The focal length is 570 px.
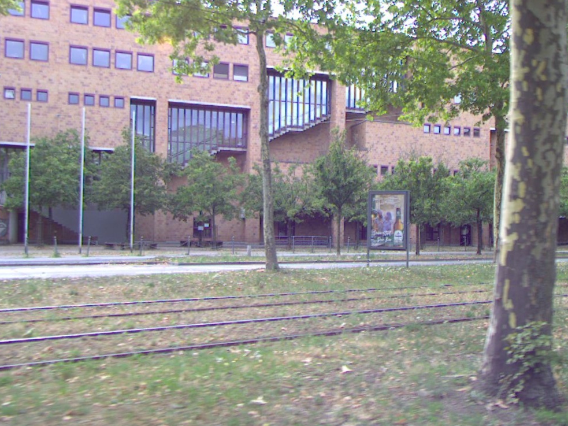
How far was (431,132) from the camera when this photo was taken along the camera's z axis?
58275 mm

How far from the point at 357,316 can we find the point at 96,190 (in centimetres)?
3786

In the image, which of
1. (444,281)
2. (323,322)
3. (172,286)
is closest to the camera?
(323,322)

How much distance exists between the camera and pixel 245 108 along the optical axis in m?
53.4

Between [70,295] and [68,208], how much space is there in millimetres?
37322

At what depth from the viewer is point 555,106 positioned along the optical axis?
3826 mm

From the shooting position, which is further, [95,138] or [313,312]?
[95,138]

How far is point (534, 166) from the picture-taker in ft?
12.7

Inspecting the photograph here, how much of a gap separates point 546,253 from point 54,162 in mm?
36083

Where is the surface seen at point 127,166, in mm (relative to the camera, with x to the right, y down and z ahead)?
(-10117, -2874, 37353)

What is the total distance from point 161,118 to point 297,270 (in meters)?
37.4

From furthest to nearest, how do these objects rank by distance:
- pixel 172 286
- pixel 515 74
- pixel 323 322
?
pixel 172 286 → pixel 323 322 → pixel 515 74

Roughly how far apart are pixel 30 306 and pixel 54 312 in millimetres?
1088

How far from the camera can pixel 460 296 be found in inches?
434

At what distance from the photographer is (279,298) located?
35.6ft

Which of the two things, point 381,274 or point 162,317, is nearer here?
point 162,317

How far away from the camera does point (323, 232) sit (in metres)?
58.4

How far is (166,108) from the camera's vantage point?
178 feet

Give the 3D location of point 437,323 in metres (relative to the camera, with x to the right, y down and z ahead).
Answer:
(2.16, 1.50, 7.89)

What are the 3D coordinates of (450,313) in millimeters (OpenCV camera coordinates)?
(2743, 1591, 9226)

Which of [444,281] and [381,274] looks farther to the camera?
[381,274]

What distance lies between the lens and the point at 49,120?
47.7 metres

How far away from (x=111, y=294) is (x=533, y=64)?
375 inches
